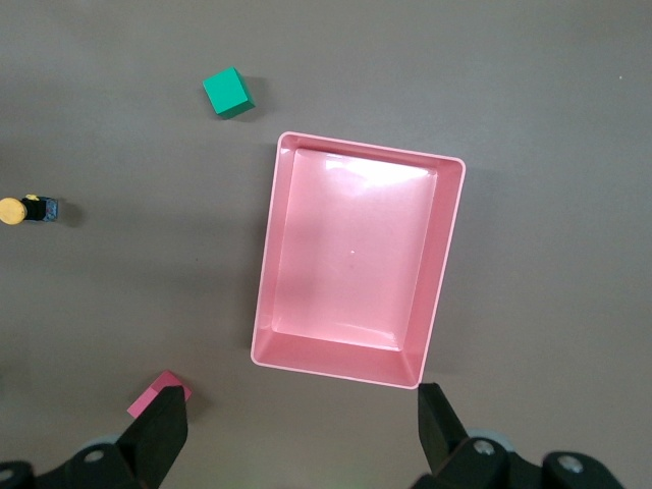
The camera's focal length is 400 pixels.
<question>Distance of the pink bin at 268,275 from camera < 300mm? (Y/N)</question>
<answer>N.</answer>
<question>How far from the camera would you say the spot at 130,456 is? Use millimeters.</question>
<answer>112mm.</answer>
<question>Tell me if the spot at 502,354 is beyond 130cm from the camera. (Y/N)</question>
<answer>N.</answer>
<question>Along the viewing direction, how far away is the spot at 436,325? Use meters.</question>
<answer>0.635m.</answer>
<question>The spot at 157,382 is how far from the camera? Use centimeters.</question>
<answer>63.6cm.</answer>
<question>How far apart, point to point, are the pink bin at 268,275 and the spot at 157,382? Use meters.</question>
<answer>0.272m.</answer>
